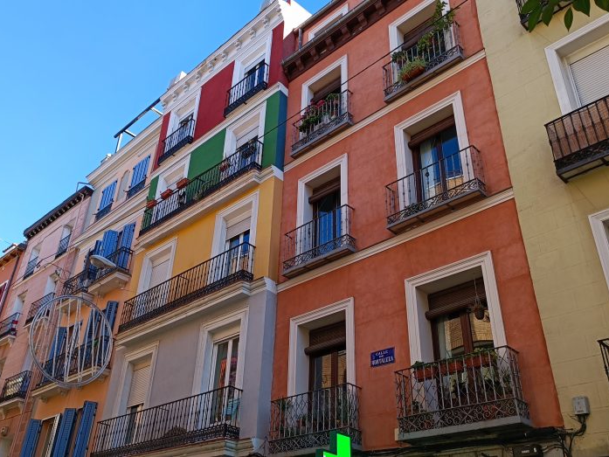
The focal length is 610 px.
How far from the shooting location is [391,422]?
9.84 metres

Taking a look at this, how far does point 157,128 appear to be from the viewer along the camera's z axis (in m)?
22.3

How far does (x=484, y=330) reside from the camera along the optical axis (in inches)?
387

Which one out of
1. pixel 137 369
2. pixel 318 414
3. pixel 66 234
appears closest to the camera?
pixel 318 414

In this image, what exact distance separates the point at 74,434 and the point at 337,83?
478 inches

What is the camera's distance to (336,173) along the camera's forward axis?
14116 mm

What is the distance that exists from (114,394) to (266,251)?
5.94 m

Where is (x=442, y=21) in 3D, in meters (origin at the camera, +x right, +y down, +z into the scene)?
(2.92, -4.39, 13.06)

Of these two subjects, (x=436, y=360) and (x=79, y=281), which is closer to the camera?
(x=436, y=360)

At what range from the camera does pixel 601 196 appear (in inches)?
352

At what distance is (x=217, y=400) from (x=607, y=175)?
8527 millimetres

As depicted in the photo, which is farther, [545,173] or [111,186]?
[111,186]

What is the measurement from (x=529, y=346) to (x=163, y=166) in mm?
14331

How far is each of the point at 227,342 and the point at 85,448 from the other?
537 centimetres

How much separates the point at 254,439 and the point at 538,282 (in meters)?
5.87

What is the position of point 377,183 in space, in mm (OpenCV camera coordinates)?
(1508, -939, 12640)

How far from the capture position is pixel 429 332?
10.4 metres

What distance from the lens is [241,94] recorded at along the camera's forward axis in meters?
18.6

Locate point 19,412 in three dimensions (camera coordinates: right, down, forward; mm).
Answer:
(-9597, 6214, 19977)

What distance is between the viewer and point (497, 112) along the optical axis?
1110 cm

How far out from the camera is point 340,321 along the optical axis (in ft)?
39.8

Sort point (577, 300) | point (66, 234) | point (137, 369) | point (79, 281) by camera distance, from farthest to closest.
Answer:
point (66, 234)
point (79, 281)
point (137, 369)
point (577, 300)
